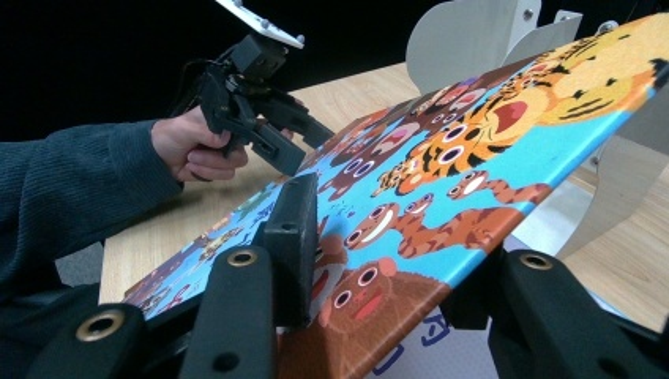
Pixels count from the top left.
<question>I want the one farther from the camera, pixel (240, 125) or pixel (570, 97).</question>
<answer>Pixel (240, 125)</answer>
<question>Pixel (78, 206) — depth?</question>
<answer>About 320 mm</answer>
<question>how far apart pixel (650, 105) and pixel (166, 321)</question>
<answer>About 267 mm</answer>
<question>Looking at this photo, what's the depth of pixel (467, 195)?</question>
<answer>About 77 mm</answer>
